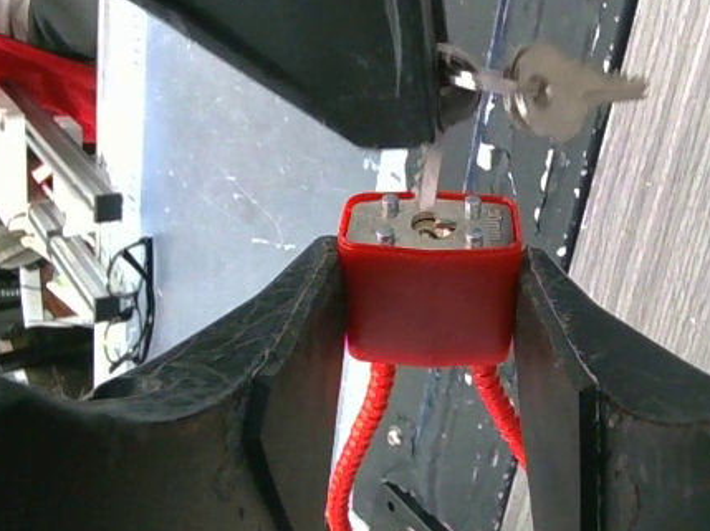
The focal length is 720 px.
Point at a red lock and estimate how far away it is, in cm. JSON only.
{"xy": [429, 263], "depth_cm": 12.8}
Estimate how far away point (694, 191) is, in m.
0.261
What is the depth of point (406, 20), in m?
0.093
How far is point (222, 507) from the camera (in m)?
0.063
